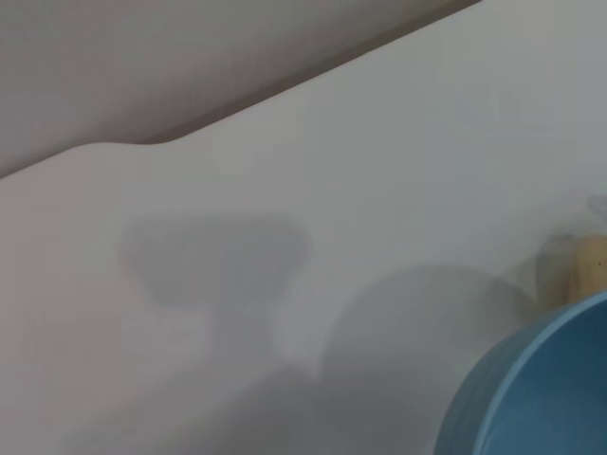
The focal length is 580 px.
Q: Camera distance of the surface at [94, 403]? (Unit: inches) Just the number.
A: 12.1
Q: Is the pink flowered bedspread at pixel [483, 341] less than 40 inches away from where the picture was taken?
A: Pink flowered bedspread not found.
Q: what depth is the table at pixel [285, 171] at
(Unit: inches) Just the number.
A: 14.6
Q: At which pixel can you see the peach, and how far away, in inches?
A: Peach not found.
